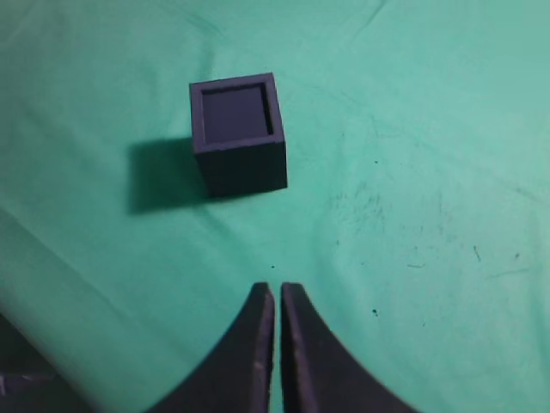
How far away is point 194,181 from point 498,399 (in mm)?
330

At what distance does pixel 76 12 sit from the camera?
1.920ft

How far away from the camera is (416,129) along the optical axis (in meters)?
0.459

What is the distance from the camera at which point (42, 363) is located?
365 mm

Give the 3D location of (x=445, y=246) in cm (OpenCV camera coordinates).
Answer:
(15.7, 5.2, 39.5)

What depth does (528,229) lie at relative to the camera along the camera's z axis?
39.9cm

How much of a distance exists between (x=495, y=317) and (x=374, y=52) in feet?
1.061

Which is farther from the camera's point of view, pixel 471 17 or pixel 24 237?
pixel 471 17

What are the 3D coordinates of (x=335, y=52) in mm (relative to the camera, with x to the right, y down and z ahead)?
(72, -171, 520)

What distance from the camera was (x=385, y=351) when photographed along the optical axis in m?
0.354

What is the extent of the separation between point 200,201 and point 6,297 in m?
0.196

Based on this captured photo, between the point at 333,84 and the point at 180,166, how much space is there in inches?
7.91

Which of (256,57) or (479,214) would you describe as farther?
(256,57)

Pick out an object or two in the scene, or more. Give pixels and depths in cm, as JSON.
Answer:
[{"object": "dark box", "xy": [238, 132], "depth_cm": 37.6}, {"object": "green cloth", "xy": [412, 129], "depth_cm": 45.9}]

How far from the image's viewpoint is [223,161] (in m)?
0.376

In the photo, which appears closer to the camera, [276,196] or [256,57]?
[276,196]

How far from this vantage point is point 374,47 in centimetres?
51.9

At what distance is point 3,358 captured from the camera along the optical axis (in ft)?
1.213
